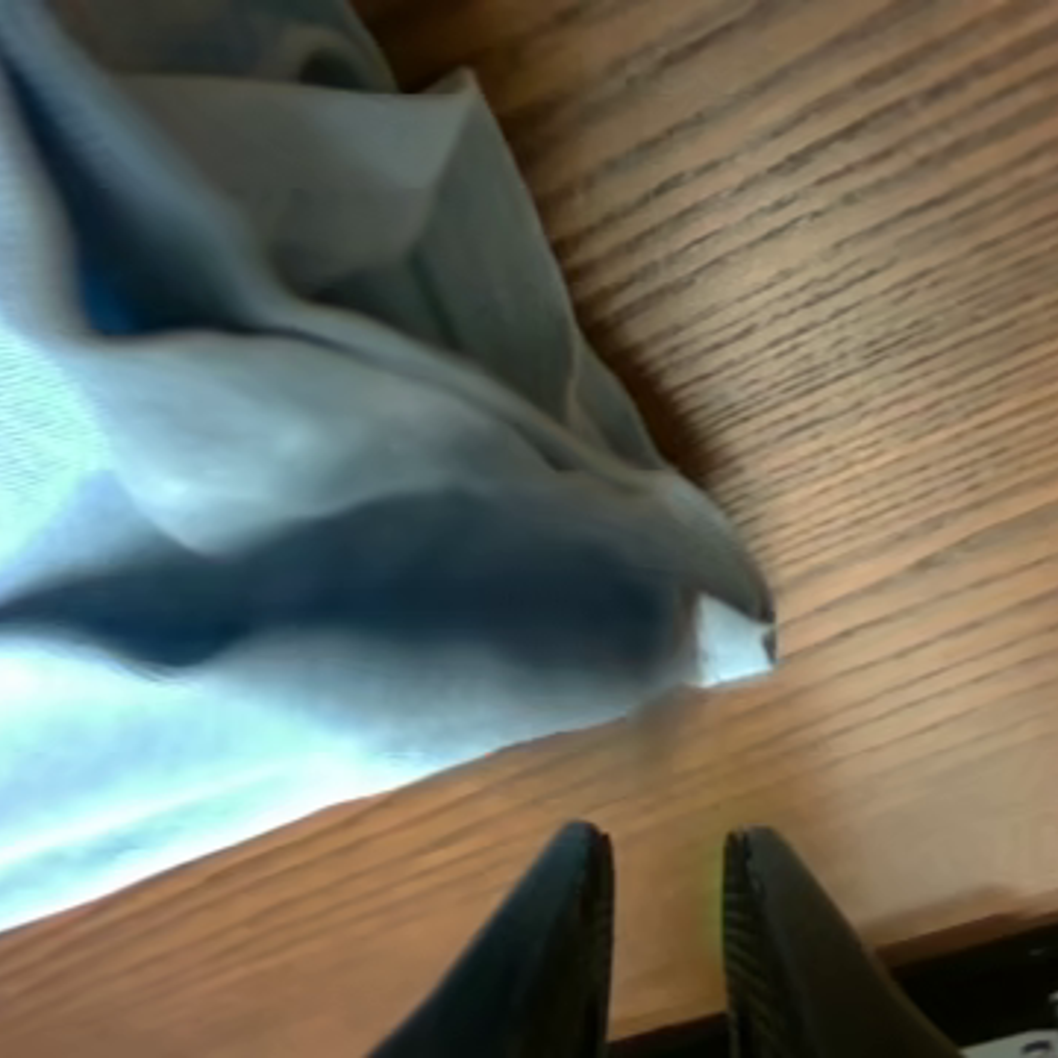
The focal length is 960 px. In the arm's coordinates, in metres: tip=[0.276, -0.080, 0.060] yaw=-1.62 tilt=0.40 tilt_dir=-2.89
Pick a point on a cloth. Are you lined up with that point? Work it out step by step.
Cloth: pixel (224, 533)
Spot straight below the gripper: (616, 486)
Gap right in the image ≈ -0.055 m
Gap up in the image ≈ -0.005 m
Image right, in the arm's axes = (cos(yaw), sin(yaw)) = (cos(-1.62), sin(-1.62)) = (-0.049, -0.999)
Image up, in the arm's axes = (-sin(yaw), cos(yaw)) = (0.999, -0.049)
Move = gap right × image right + gap up × image up = -0.055 × (-0.049, -0.999) + (-0.005) × (0.999, -0.049) = (-0.002, 0.055) m
Goal = tip + move = (0.276, -0.080) + (-0.002, 0.055) = (0.274, -0.025) m
Distance to move = √((-0.002)² + 0.055²) = 0.055 m
Lined up (within 0.02 m)? 0.055 ≥ 0.02, so no
